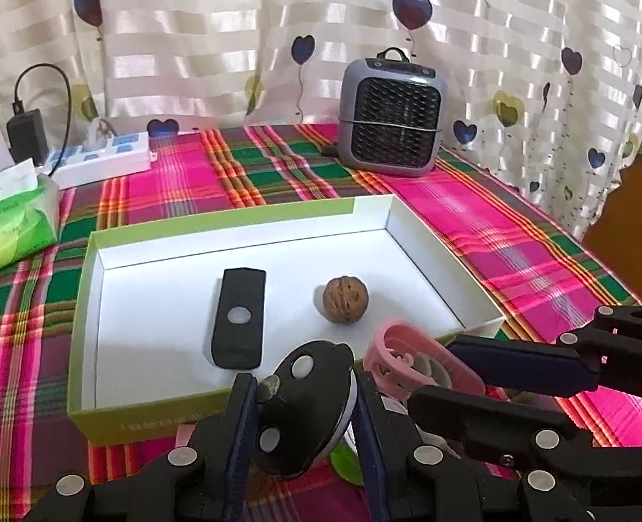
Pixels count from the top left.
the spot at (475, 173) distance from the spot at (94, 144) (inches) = 19.8
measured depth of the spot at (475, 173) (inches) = 19.5
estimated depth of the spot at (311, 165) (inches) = 17.2
